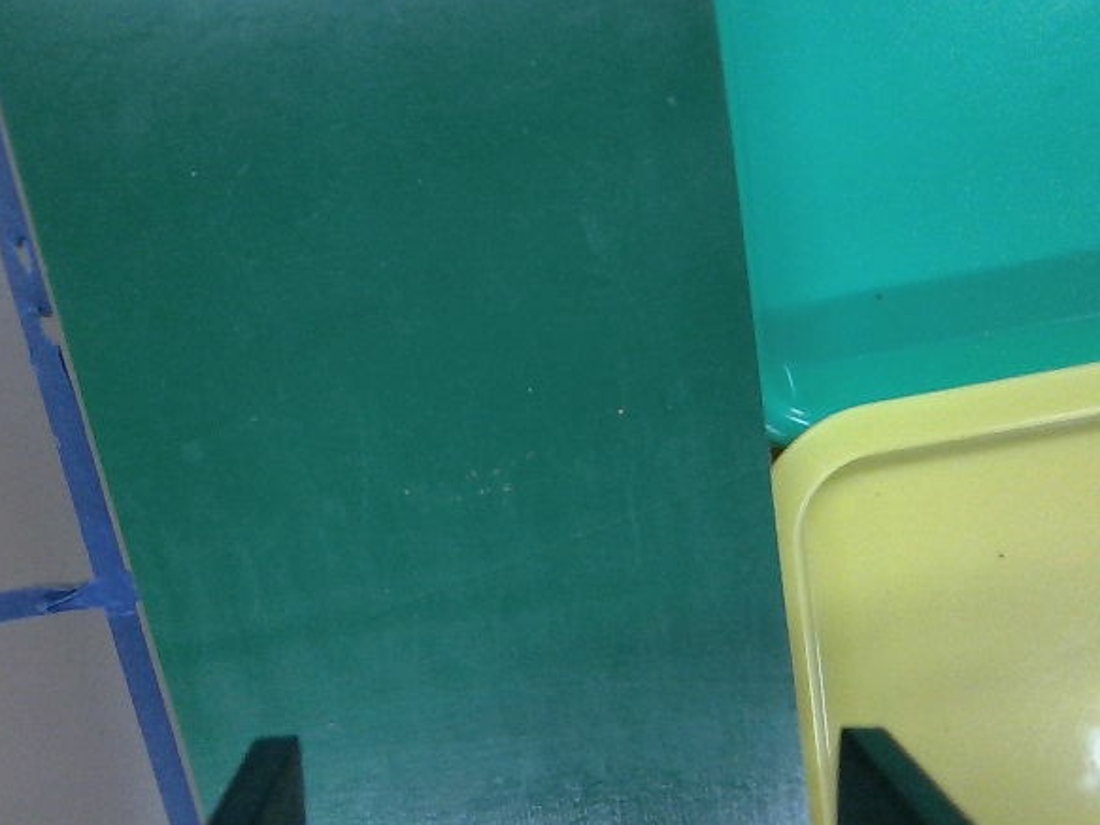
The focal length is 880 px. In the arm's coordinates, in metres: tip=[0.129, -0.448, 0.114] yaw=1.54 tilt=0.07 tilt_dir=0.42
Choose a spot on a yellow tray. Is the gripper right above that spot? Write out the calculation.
Yellow tray: at (968, 608)
Going straight down, the gripper lands at: (542, 639)
Gap right in the picture ≈ 0.144 m
Gap up in the picture ≈ -0.025 m (as if seen from straight overhead; perspective puts the point's pixel above the landing spot)
Picture right, in the arm's axes = (cos(yaw), sin(yaw)) = (cos(1.54), sin(1.54)) = (0.031, 1.000)
Picture up, in the arm's axes = (-sin(yaw), cos(yaw)) = (-1.000, 0.031)
Move = gap right × picture right + gap up × picture up = 0.144 × (0.031, 1.000) + (-0.025) × (-1.000, 0.031) = (0.029, 0.143) m
New position = tip + move = (0.129, -0.448) + (0.029, 0.143) = (0.158, -0.305) m
Length of the move = √(0.029² + 0.143²) = 0.146 m
Lined up (within 0.02 m)? 0.146 ≥ 0.02, so no
